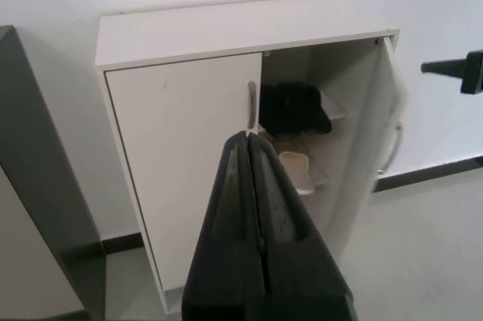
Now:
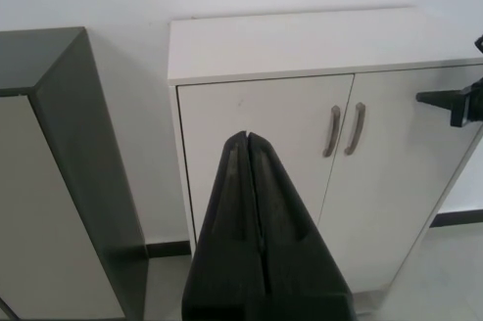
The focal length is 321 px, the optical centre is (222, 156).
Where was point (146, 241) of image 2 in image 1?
[101, 237]
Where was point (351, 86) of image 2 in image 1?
[261, 63]
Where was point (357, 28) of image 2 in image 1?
[269, 16]
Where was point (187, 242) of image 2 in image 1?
[139, 234]
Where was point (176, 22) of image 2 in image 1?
[105, 18]
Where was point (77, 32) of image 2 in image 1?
[6, 30]
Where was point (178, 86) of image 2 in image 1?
[106, 72]
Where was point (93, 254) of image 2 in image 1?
[43, 248]
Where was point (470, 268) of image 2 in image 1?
[398, 226]
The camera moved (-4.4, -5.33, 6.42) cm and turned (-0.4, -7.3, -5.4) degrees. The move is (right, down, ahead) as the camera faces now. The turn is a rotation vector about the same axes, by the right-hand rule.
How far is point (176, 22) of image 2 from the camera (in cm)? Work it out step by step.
In image 1: (105, 18)
Lens distortion: small
Without the rotation = (105, 18) rotated by (0.4, 7.3, 5.4) degrees = (162, 12)
Shift in x = 162 - 176 = -14 px
Pixels from centre = 162 - 222 = -60 px
Depth = (focal length * move right - pixels from centre * move ahead) / shift = (321 * (-4.4) - (-60) * 6.42) / (-14) = (-1412.4 - (-385.2)) / (-14) = -1027.2 / (-14) = 73.4 cm
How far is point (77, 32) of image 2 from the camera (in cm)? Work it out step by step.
In image 1: (6, 30)
Lens distortion: small
Without the rotation = (6, 30) rotated by (0.4, 7.3, 5.4) degrees = (72, 20)
Shift in y = 20 - 32 = -12 px
Pixels from centre = 20 - 156 = -136 px
Depth = (focal length * move down - pixels from centre * move ahead) / shift = (321 * (-5.33) - (-136) * 6.42) / (-12) = (-1710.93 - (-873.12)) / (-12) = -837.81 / (-12) = 69.8 cm
